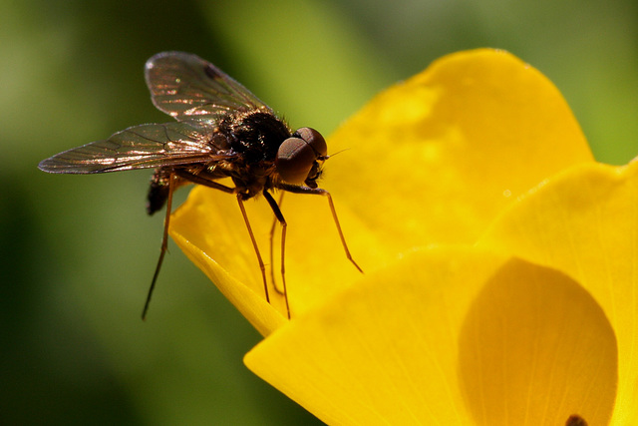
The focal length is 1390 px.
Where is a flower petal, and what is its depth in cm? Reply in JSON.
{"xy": [398, 179], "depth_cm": 4.1}
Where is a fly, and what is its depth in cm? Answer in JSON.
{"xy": [208, 148], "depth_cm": 4.1}
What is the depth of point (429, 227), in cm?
4.1
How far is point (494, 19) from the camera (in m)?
0.049
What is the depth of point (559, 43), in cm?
4.8
